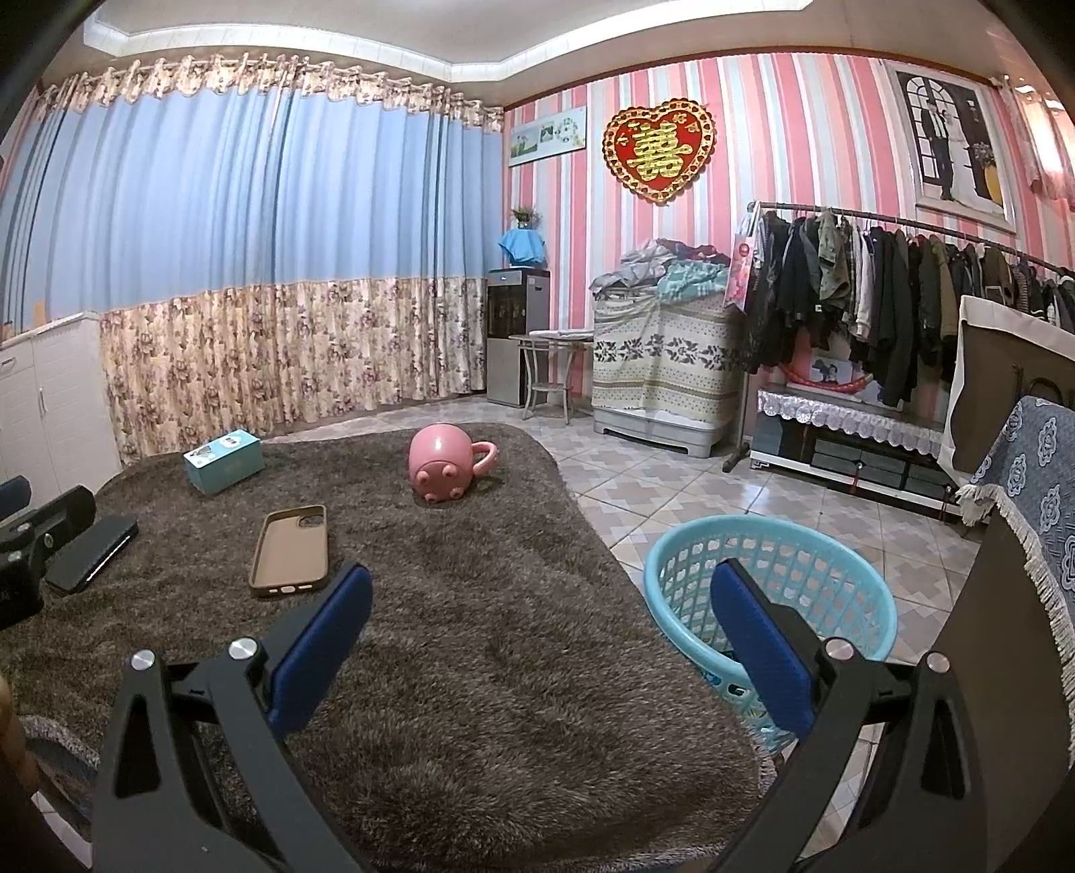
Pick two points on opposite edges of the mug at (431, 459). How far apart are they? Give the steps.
Real size ≈ 8.5 cm
Endpoints: (408, 449), (474, 480)
Size in the image = √((474 − 408)² + (480 − 449)²) = 73 px
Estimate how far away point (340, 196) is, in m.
2.15
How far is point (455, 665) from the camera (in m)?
0.24
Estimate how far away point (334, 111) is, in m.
1.86
